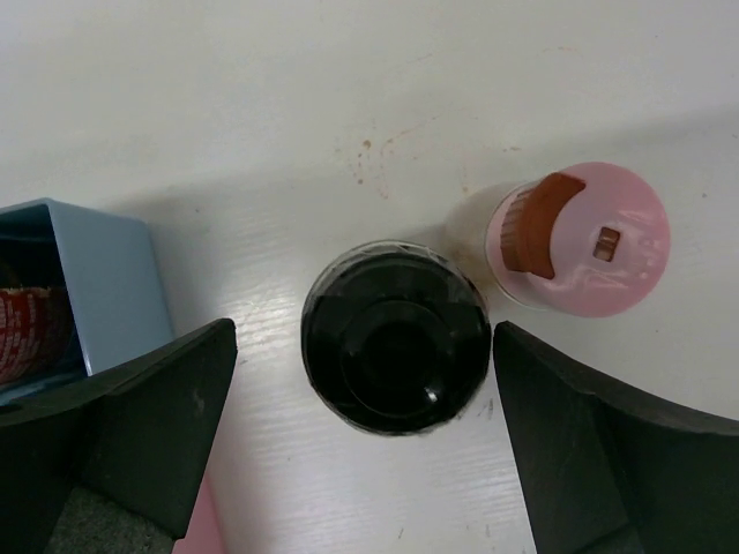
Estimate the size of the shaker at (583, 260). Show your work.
Actual size ≈ 4.5 cm
Opposite edges: (555, 172), (602, 316)
Size in the image = sqrt((602 - 555)^2 + (316 - 172)^2) = 151 px
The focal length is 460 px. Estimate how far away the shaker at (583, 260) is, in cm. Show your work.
Distance from the camera = focal length * actual size / size in the image = 460 * 4.5 / 151 = 13.7 cm
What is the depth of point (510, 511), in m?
0.241
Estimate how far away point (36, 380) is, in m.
0.179
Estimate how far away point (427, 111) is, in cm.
23.8
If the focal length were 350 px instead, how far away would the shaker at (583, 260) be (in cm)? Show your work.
Distance from the camera = focal length * actual size / size in the image = 350 * 4.5 / 151 = 10.4 cm
